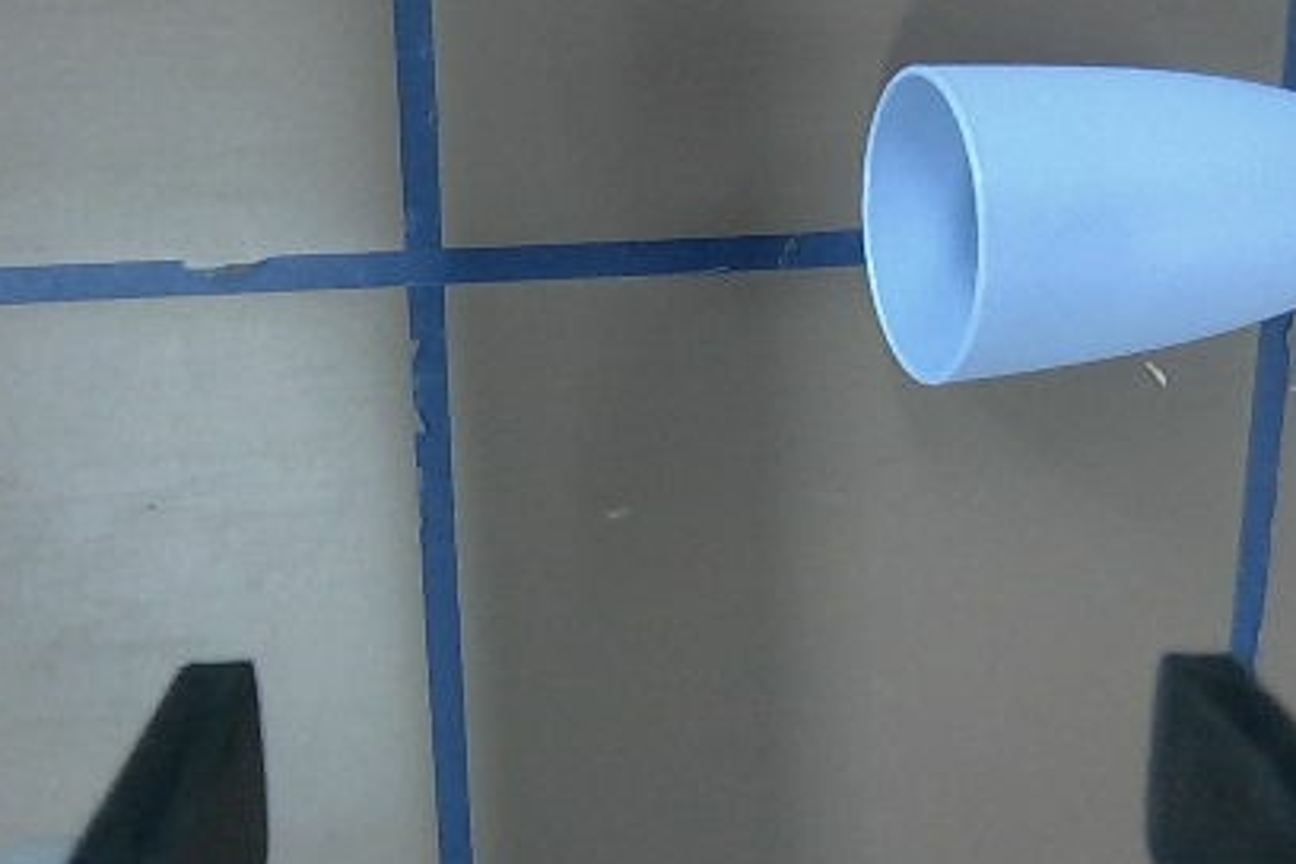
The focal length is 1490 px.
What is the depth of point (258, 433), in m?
0.406
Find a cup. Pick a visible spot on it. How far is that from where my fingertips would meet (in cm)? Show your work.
Where the fingertips would meet: pixel (704, 695), depth ≈ 15.9 cm
Cup: pixel (1062, 214), depth ≈ 33.2 cm
Forward = object depth − fingertip depth = 33.2 − 15.9 = 17.3 cm
Right of the fingertips ≈ 9.2 cm
Down from the fingertips ≈ -6.5 cm
Total distance = √(forward² + right² + down²) = √(17.3² + 9.2² + (-6.5)²) = 20.6 cm
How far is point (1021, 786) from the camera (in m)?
0.453
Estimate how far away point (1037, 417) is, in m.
0.424
